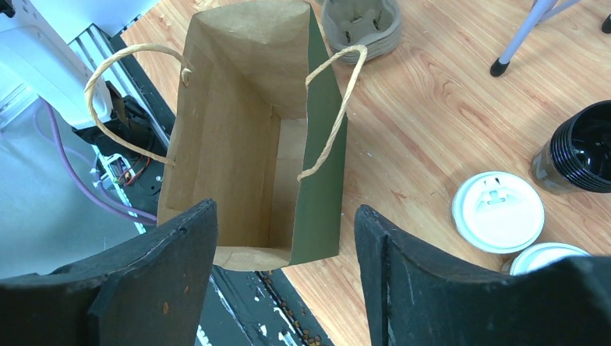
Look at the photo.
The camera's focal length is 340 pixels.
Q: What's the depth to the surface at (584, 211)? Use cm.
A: 43.6
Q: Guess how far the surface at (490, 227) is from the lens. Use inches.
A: 14.3
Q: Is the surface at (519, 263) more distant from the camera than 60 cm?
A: No.
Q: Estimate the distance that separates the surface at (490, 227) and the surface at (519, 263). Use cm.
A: 4.5
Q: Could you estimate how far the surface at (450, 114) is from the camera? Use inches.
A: 19.5
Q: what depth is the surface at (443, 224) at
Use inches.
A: 18.4
